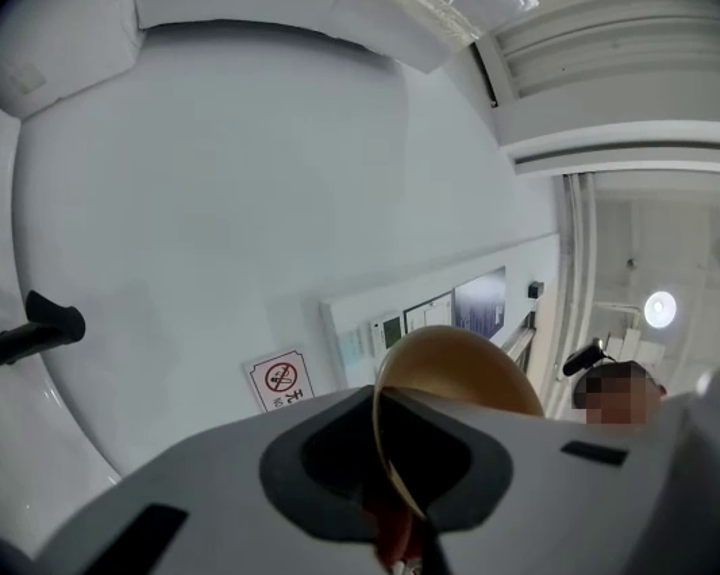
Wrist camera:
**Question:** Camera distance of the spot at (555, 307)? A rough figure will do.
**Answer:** 2478 millimeters.

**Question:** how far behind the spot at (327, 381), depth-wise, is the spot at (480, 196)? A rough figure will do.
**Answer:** 276 millimeters.

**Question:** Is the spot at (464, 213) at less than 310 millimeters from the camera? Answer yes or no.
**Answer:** No.

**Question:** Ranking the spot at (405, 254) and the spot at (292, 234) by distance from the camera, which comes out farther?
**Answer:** The spot at (405, 254).

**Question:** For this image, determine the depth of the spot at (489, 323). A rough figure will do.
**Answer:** 777 millimeters.

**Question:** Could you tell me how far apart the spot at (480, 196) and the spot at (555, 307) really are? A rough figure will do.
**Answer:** 3263 millimeters.

